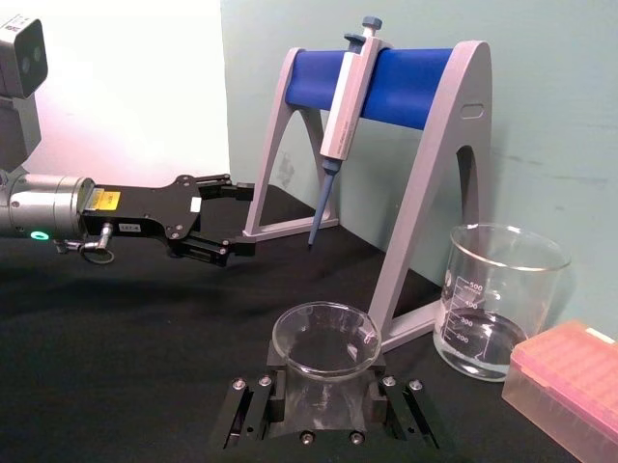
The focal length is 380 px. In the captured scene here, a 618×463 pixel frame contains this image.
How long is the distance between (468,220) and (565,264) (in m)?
0.102

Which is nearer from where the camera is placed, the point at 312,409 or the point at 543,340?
the point at 312,409

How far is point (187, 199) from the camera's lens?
0.354 metres

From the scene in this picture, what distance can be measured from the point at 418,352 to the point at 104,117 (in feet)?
2.963

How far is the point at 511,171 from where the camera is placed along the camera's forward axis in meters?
0.374

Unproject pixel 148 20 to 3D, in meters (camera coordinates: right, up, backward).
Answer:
(-0.369, 0.492, -0.877)

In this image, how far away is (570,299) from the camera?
34.6cm

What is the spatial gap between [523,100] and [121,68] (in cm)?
87.8

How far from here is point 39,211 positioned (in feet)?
1.011

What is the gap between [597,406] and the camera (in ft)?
0.828

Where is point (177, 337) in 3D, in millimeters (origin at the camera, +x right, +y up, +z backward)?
(-127, -103, -371)

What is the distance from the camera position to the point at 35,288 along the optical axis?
0.437 meters

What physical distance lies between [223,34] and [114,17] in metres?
0.247

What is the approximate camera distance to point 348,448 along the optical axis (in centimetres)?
10.5

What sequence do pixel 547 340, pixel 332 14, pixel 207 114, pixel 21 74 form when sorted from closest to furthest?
pixel 21 74, pixel 547 340, pixel 332 14, pixel 207 114

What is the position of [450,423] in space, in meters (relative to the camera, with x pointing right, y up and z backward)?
(0.111, -0.149, -0.292)

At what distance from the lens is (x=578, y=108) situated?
1.024ft

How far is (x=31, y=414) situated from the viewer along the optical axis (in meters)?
0.285

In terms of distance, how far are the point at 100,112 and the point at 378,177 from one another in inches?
28.64

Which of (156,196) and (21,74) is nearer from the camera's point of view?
(21,74)

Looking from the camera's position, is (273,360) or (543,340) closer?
(273,360)

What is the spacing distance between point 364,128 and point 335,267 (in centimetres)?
21.0

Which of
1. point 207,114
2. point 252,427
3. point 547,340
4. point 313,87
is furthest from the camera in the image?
point 207,114
